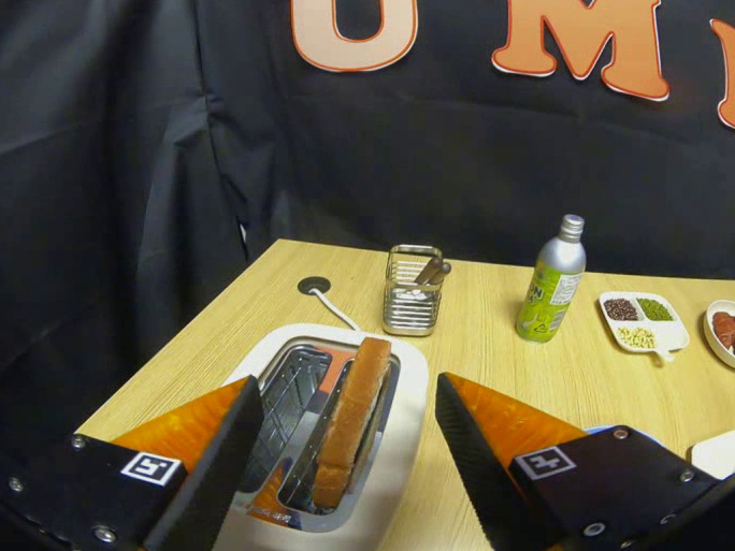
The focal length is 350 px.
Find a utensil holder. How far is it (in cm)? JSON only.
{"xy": [414, 289], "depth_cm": 41.9}
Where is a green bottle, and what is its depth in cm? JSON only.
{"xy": [550, 294], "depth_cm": 38.6}
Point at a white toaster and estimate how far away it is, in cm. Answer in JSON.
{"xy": [393, 493], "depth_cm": 12.5}
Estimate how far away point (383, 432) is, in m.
0.161
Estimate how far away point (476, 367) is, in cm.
39.8
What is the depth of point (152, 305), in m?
0.723
